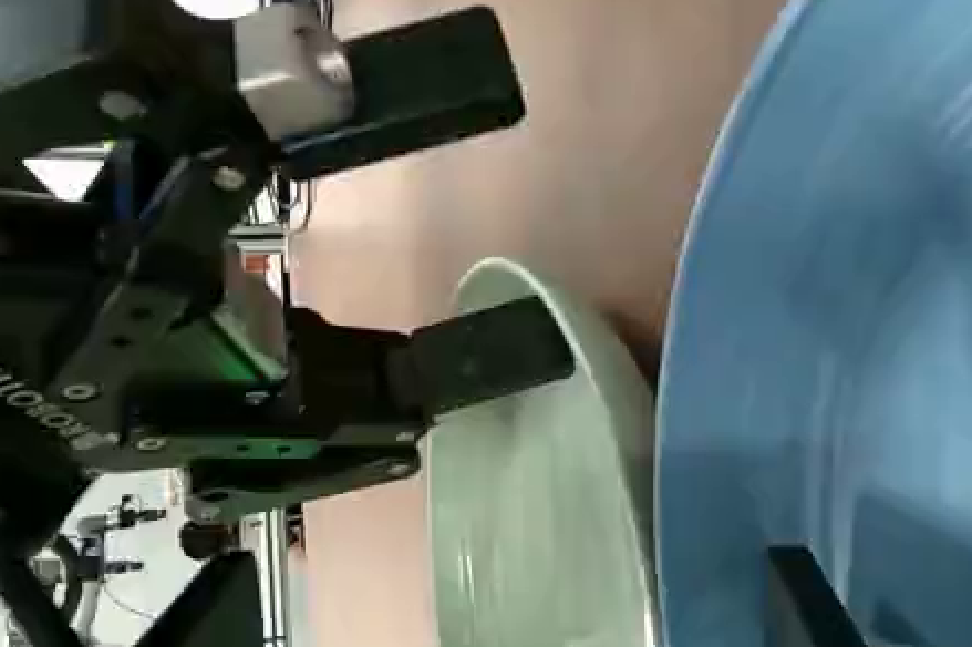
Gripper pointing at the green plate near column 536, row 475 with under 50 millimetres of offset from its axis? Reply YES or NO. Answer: YES
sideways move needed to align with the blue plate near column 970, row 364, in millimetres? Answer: 66 to the right
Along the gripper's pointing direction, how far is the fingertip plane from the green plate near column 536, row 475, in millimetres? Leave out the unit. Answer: 131
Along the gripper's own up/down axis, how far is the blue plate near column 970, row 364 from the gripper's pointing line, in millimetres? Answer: 43 up
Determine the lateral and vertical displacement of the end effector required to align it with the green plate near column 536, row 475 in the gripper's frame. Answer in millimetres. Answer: 2 to the left; 34 down
